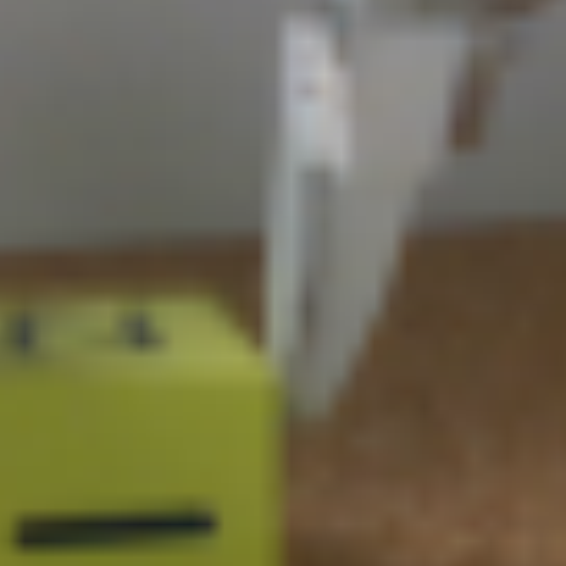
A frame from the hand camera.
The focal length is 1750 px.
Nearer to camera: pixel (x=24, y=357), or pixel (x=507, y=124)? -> pixel (x=24, y=357)
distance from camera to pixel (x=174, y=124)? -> about 37.7 cm
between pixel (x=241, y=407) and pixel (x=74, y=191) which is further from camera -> pixel (x=74, y=191)
